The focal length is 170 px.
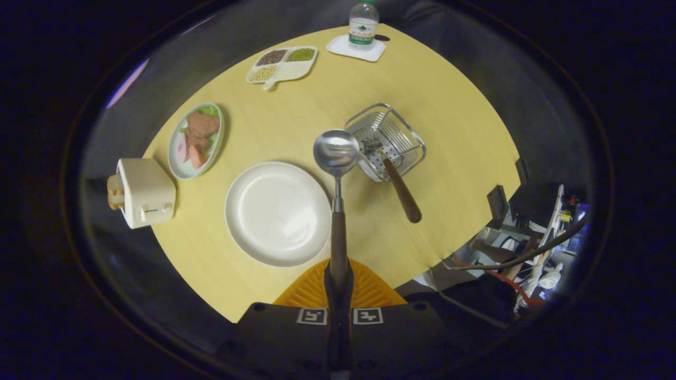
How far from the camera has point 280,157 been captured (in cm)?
29.8

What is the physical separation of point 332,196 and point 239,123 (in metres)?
0.27

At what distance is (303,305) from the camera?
2.95 inches

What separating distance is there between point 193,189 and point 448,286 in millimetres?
759

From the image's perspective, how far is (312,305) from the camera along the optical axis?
2.97 inches

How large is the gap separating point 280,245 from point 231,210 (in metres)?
0.12

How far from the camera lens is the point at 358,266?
0.12 m

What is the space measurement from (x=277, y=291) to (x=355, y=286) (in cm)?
32.8

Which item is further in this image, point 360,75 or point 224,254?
point 224,254

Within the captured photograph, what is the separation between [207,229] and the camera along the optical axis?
12.12 inches

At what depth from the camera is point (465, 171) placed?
289 millimetres

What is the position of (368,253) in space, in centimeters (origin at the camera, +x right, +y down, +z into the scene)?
(5.0, 12.2, 30.8)

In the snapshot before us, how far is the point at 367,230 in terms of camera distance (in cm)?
30.5

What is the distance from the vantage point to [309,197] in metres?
0.29

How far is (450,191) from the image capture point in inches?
11.55

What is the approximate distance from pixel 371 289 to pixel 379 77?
0.42 meters

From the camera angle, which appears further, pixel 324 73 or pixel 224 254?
pixel 224 254

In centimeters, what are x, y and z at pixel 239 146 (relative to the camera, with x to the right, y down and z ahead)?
(-20.9, -11.8, 29.6)

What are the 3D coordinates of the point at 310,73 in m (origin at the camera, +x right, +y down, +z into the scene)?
(-0.070, -0.317, 0.285)

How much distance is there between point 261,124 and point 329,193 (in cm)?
21.3
